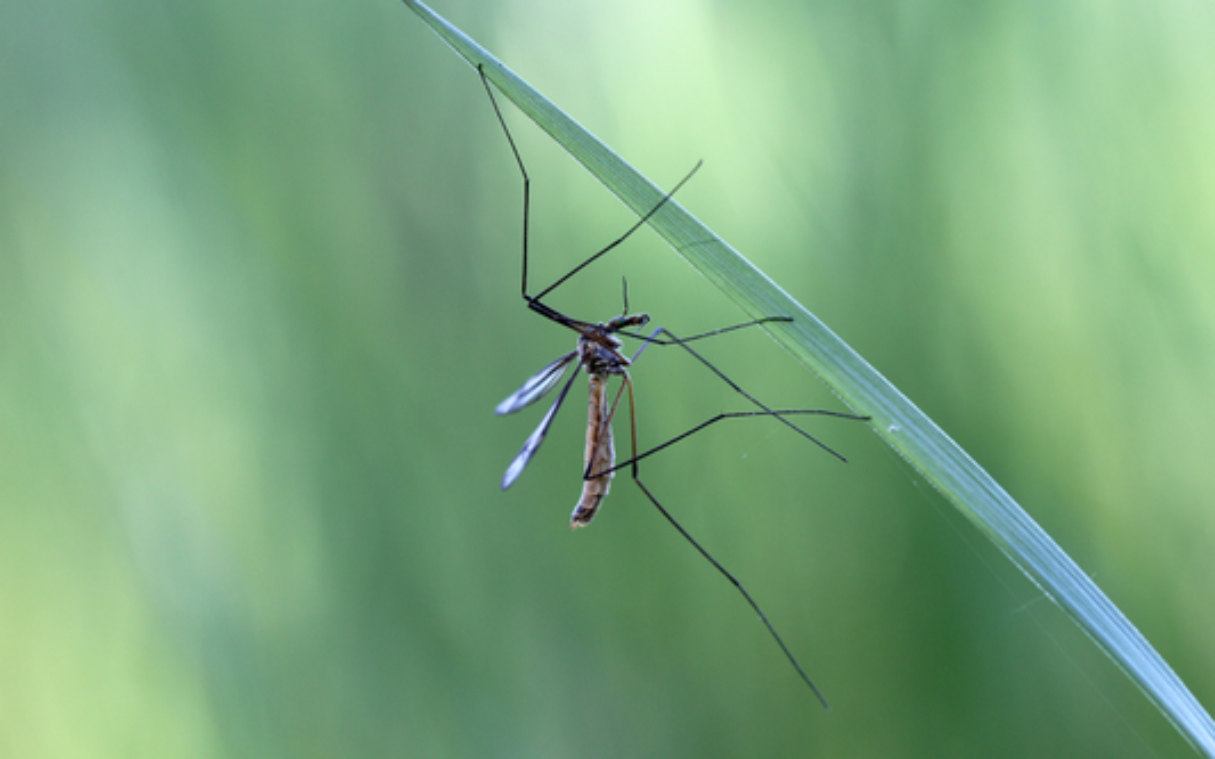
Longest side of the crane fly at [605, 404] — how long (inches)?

Somewhere around 2.4 in.

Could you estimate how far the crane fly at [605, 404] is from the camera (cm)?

The crane fly at [605, 404] sits about 6.7 cm away.

